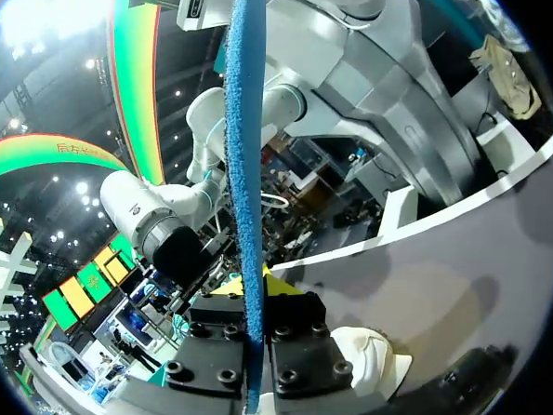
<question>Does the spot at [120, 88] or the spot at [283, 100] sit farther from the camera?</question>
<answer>The spot at [120, 88]</answer>
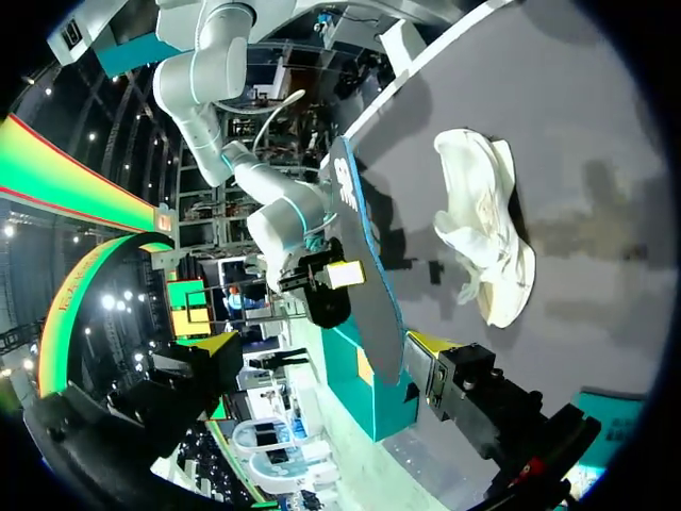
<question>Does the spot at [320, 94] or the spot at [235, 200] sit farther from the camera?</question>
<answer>The spot at [320, 94]</answer>
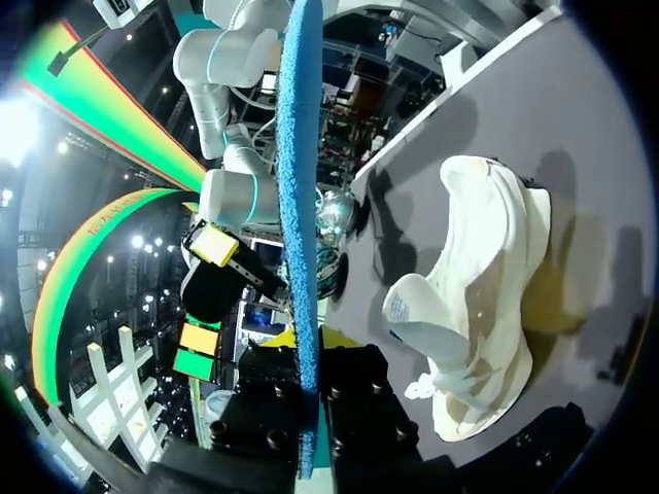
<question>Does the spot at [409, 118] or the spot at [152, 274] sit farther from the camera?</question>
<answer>The spot at [152, 274]</answer>
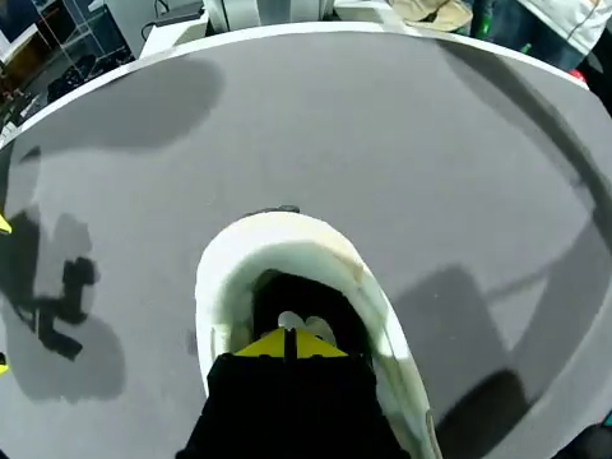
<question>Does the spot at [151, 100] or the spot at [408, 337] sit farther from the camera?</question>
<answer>The spot at [151, 100]</answer>
